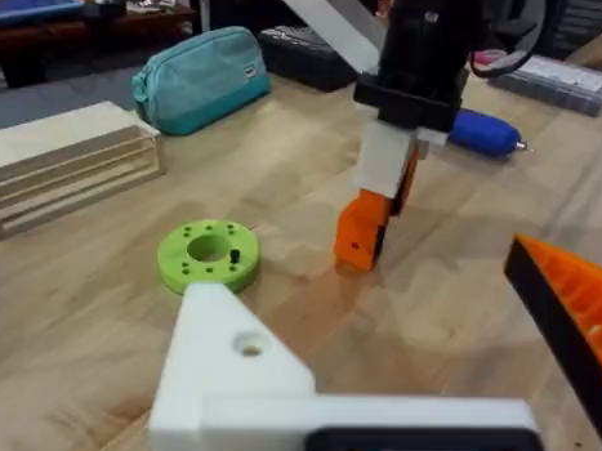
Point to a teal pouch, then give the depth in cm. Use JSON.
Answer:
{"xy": [203, 75], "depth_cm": 62.8}

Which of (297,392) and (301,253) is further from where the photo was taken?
(301,253)

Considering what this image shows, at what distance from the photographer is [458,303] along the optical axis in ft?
1.307

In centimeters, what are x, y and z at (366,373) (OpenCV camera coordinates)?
(4.8, 10.7, 33.8)

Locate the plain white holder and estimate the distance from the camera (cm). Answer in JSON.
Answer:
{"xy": [231, 362], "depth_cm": 10.8}

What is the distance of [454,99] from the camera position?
303mm

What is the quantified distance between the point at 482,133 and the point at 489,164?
40 mm

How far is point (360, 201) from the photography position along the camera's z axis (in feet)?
1.294

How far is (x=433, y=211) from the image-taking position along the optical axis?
0.507 metres

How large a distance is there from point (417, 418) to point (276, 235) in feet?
1.232

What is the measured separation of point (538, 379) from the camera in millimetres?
342

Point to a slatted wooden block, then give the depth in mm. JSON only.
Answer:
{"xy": [54, 163], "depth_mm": 473}

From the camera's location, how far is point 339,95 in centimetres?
75.7

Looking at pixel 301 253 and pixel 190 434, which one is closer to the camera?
pixel 190 434

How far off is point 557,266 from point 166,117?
0.537 meters

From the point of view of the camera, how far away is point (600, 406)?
0.117m

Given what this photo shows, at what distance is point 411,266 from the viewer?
43.3 centimetres

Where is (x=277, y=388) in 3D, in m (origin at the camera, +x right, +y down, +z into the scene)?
(-0.005, 0.035, 0.101)

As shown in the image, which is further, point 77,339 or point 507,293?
point 507,293

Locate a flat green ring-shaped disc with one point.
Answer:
(206,253)

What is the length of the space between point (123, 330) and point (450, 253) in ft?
0.985
